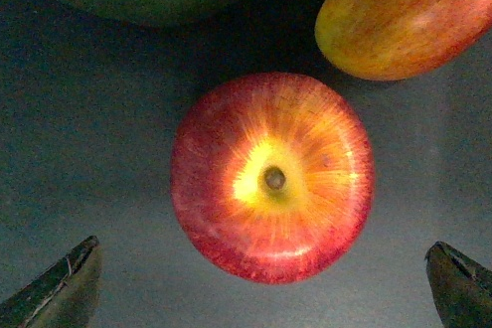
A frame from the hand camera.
Input: How far left or right should I steer the arm to line up with the apple at (272,179)?
Output: 0.2 inches right
Input: Tell me how much farther the gripper must advance to line up with the apple at (272,179).
Output: 1.5 inches
